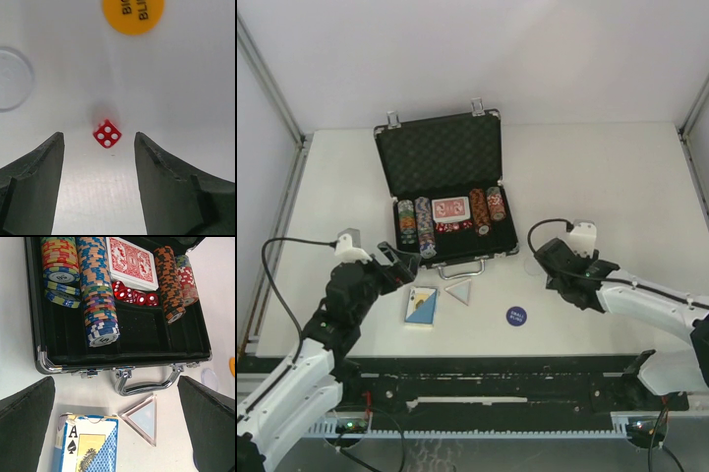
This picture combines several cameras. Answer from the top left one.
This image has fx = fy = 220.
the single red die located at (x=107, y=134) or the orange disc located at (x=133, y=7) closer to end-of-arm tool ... the single red die
